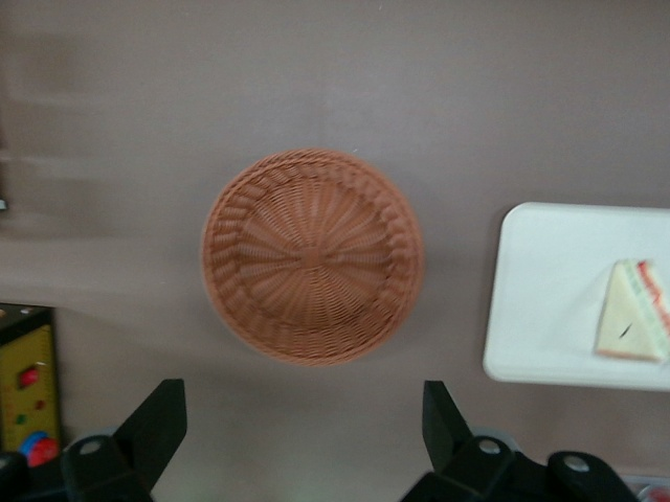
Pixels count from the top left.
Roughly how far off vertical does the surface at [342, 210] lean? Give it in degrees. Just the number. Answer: 89
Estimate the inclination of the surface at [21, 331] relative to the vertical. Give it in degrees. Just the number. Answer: 5
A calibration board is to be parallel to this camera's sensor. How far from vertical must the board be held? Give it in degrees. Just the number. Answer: 79
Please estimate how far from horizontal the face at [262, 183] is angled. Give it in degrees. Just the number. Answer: 56
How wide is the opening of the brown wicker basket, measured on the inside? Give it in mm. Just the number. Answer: 274
